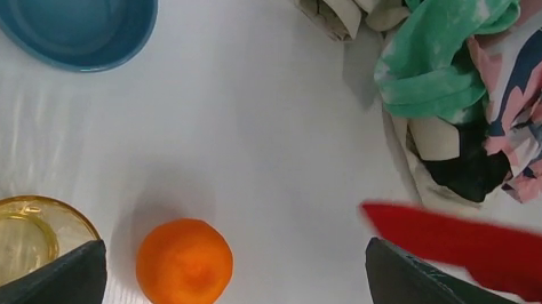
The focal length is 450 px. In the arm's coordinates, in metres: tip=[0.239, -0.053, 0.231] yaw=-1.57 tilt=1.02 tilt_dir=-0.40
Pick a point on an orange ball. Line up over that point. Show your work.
Orange ball: at (183, 266)
Spot straight below the gripper: (80, 224)
Gap right in the picture ≈ 0.062 m
Gap up in the picture ≈ -0.031 m
Picture right, in the arm's axes = (cos(yaw), sin(yaw)) = (cos(-1.57), sin(-1.57)) = (0.001, -1.000)
Picture up, in the arm's axes = (-sin(yaw), cos(yaw)) = (1.000, 0.001)
Move = gap right × picture right + gap up × picture up = 0.062 × (0.001, -1.000) + (-0.031) × (1.000, 0.001) = (-0.031, -0.062) m
Target = tip + move = (0.239, -0.053) + (-0.031, -0.062) = (0.208, -0.115) m
Distance to move = √((-0.031)² + (-0.062)²) = 0.069 m
Lined up already (within 0.02 m)? 0.069 ≥ 0.02, so no
